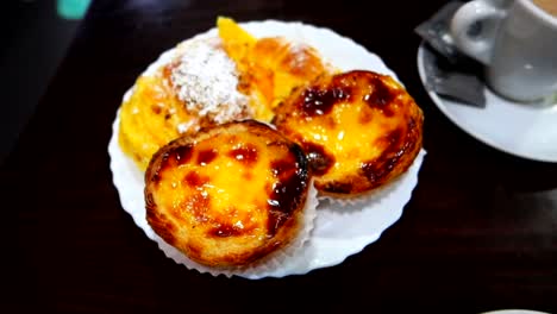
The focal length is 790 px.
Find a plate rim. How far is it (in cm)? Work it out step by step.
Location: (327, 243)
Edges: (113, 126), (411, 198)
Size in pixels = sqrt((411 - 113)**2 + (198 - 126)**2) = 307 px
True size ~ 15.6 cm
Depth = focal length * true size / size in pixels = 790 * 15.6 / 307 = 40.1 cm
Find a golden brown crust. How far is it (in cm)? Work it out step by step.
Location: (227, 193)
Edges: (146, 206), (308, 180)
Size in pixels = sqrt((308 - 146)**2 + (206 - 180)**2) = 164 px
True size ~ 7.8 cm
Depth = focal length * true size / size in pixels = 790 * 7.8 / 164 = 37.6 cm
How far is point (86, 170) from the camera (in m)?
0.445
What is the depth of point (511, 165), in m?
0.425
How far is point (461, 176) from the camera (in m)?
0.424
